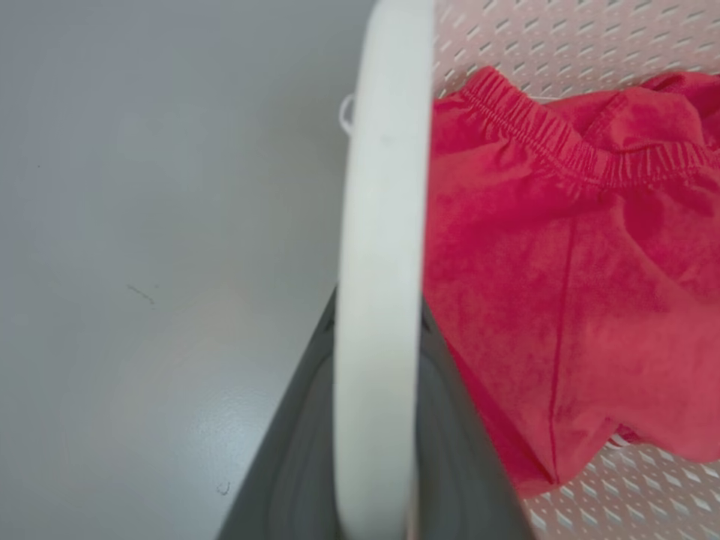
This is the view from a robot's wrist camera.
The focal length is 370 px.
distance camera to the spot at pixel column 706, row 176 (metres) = 0.136
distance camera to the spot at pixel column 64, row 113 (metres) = 0.177
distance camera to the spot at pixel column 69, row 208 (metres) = 0.184
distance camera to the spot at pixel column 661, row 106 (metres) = 0.149
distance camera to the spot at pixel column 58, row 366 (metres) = 0.195
